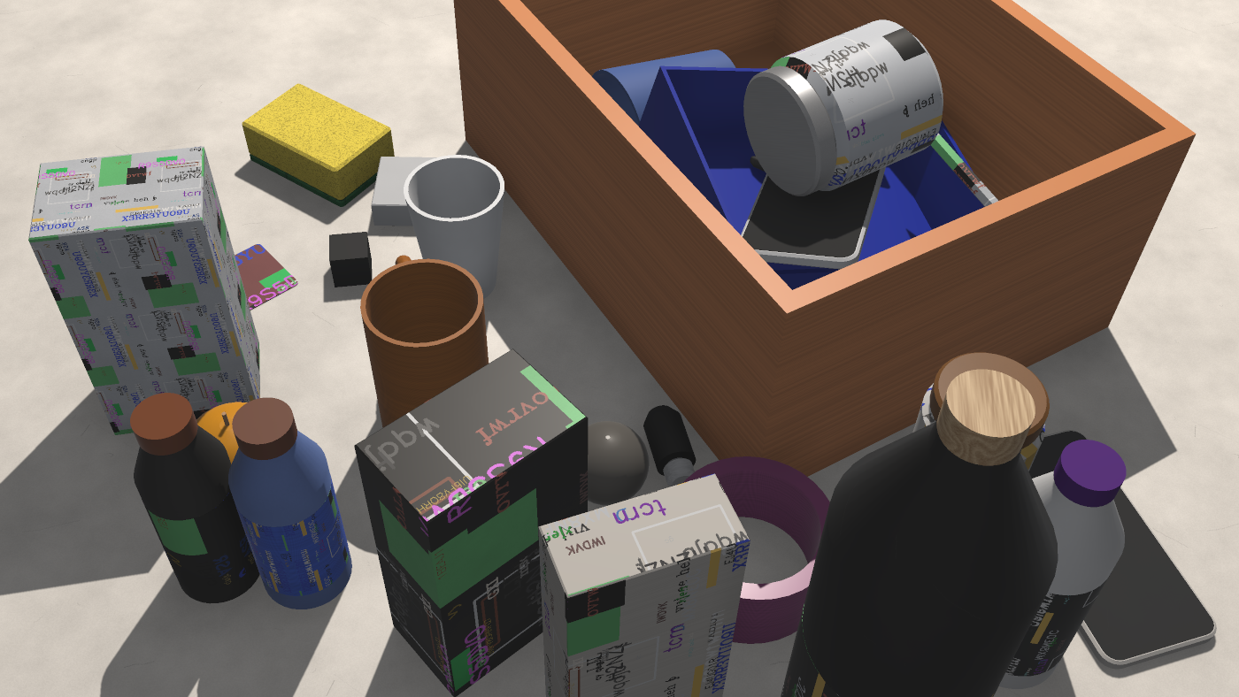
The bottle located at column 288, row 507 to the block located at column 350, row 259, how far?
[1] 10.5 in [2] 16.3 in [3] 6.8 in [4] 25.3 in
Answer: 1
how far away is the point at column 283, row 204 from the box located at column 146, row 279
[1] 19.2 in [2] 9.7 in [3] 4.9 in [4] 2.5 in
Answer: 2
Which lies at the greater depth: the bottle located at column 288, row 507 or the block located at column 350, row 259?
[1] the bottle [2] the block
Answer: 2
Which is more close to camera, the point at column 342, row 188 or the point at column 675, row 427?
[1] the point at column 342, row 188 [2] the point at column 675, row 427
Answer: 2
